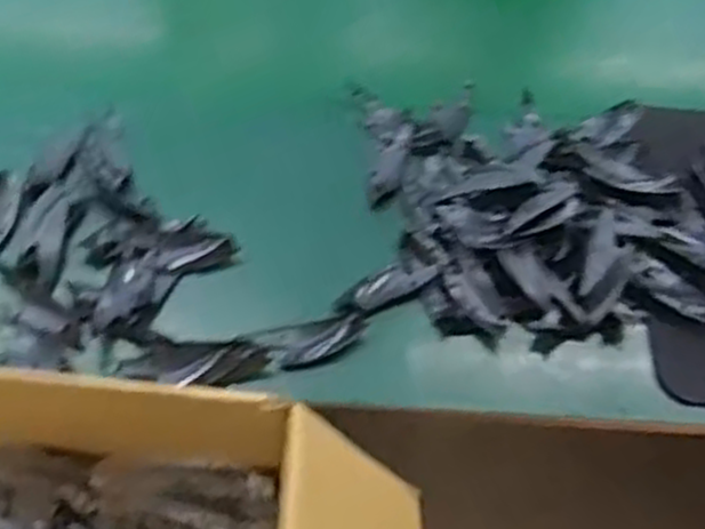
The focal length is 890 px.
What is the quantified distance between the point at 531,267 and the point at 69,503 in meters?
0.399

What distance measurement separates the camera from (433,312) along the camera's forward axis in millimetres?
742

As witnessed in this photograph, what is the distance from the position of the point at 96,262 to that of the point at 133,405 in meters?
0.184

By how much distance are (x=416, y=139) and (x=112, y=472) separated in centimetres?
38.3

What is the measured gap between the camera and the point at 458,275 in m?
0.751

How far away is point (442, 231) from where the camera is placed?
2.559 feet

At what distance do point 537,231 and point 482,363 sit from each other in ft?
0.399

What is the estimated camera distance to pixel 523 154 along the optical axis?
32.35 inches

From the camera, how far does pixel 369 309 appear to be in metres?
0.725

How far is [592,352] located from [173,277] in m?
0.351

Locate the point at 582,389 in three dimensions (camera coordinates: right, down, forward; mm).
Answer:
(184, 98, 737)

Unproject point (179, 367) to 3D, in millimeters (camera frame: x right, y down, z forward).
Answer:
(-133, 78, 693)

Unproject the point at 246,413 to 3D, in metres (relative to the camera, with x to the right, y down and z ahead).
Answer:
(-0.070, 0.096, 0.595)

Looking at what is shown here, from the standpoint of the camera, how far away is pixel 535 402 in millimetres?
730

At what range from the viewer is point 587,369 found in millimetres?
745

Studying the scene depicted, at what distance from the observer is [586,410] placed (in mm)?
727

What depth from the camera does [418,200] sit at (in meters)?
0.794

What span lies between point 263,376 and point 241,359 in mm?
22
